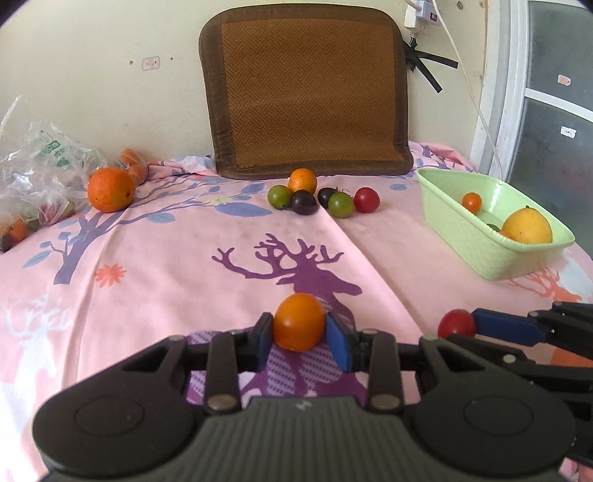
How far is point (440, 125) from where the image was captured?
21.72 inches

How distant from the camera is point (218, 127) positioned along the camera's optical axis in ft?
1.447

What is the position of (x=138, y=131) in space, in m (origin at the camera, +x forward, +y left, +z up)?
(0.405, 0.304, 0.228)

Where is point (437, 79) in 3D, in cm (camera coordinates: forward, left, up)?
(48.3, -30.8, 40.2)

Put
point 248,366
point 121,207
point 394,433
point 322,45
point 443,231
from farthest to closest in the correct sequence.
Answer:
point 322,45 > point 121,207 > point 443,231 > point 248,366 > point 394,433

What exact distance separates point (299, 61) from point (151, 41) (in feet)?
0.894

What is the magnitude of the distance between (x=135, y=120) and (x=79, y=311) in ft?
1.286

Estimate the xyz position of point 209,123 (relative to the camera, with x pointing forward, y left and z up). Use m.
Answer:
(0.441, 0.171, 0.239)

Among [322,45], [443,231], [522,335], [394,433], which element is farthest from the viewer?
[322,45]

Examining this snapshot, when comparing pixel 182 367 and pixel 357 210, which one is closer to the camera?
pixel 182 367

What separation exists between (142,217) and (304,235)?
0.198m

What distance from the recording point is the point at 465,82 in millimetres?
496

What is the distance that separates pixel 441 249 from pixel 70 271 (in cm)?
37.5

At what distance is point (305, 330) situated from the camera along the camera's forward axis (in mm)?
144

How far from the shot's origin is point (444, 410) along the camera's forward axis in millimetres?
50

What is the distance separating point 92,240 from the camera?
0.242m

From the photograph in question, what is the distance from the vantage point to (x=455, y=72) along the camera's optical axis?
0.477 m

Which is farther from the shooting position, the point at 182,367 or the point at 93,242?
the point at 93,242

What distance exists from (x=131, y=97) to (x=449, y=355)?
21.89 inches

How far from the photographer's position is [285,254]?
0.239 meters

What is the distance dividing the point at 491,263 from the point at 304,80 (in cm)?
42.1

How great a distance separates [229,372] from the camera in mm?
73

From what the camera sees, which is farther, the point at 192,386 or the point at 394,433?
the point at 192,386
